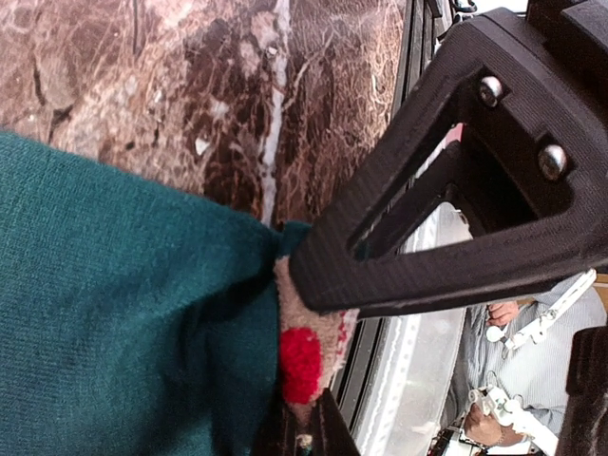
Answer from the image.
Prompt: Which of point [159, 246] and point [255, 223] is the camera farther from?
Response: point [255, 223]

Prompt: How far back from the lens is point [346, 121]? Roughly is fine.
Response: 130 mm

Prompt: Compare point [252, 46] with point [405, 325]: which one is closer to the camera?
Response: point [252, 46]

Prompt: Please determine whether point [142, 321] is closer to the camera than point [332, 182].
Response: yep

